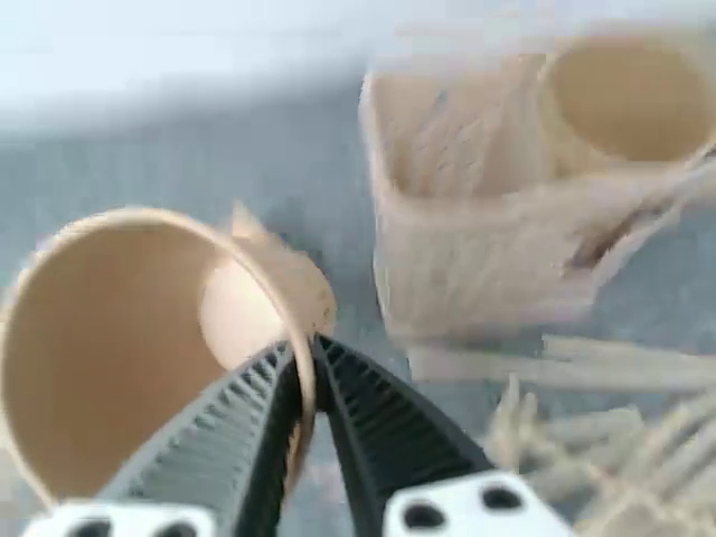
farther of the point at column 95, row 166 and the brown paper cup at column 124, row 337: point at column 95, row 166
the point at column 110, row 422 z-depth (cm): 16.2
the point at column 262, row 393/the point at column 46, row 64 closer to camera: point at column 262, row 393
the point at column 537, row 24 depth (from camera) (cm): 41.3
